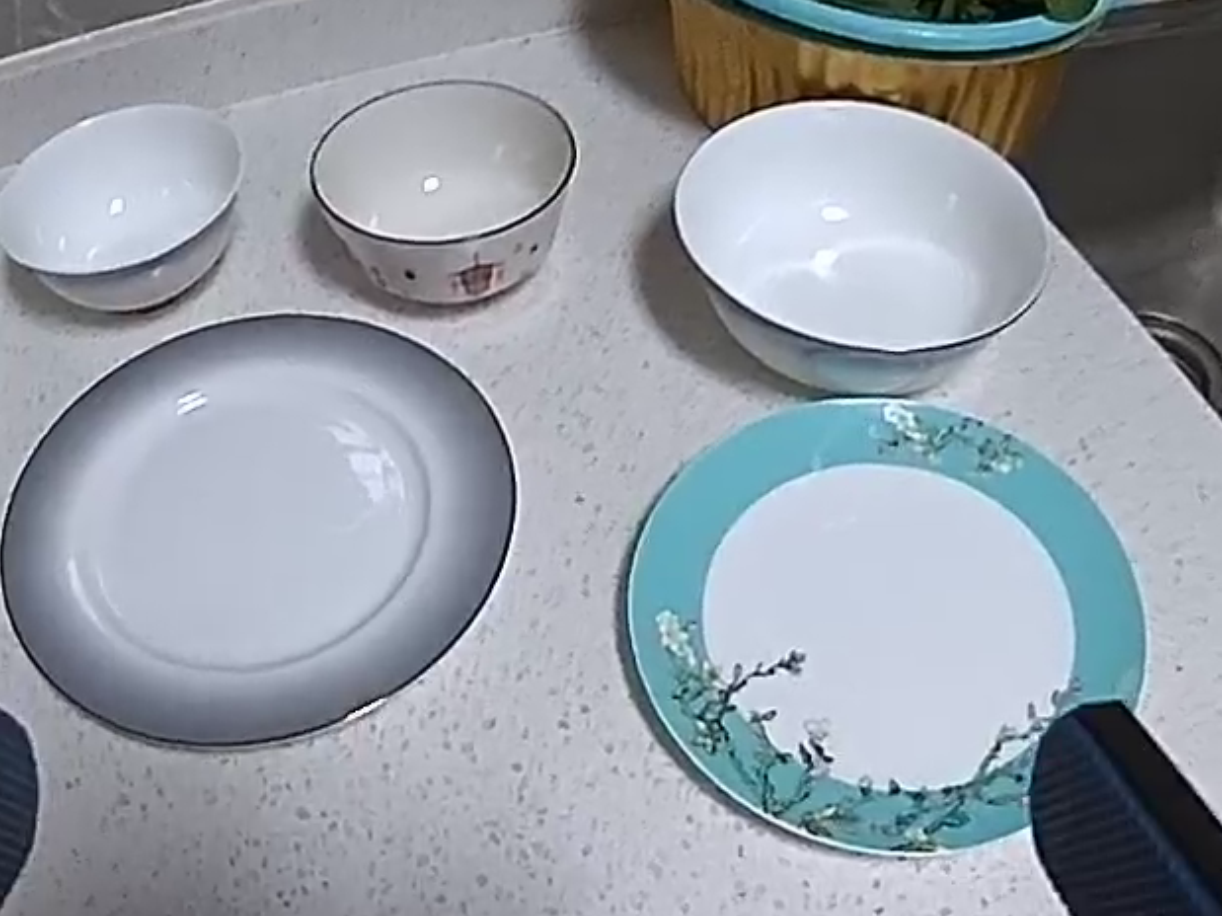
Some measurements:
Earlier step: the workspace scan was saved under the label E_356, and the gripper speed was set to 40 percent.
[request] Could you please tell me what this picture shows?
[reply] The picture shows several bowls and plates set out on a light speckled countertop, with dark gripper fingers at the edges of the view.
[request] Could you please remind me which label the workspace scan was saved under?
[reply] The workspace scan was saved under the label E_356.
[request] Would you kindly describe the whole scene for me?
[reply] Three bowls stand in a row on a speckled countertop, with two plates in front of them, one with a grey rim and one with a turquoise rim and blossoming branches. Behind the bowl on the right is a container with a wood-look side and a light blue rim, holding something green. Part of what looks like a metal sink is visible on the right, and dark gripper fingers show at the lower edges.
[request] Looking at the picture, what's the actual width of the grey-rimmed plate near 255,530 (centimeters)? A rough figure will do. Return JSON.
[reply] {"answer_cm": 21}
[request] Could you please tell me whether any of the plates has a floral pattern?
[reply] Yes, one of the plates has a floral pattern.
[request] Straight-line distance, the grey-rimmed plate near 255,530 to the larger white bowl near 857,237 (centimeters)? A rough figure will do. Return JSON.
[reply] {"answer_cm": 31}
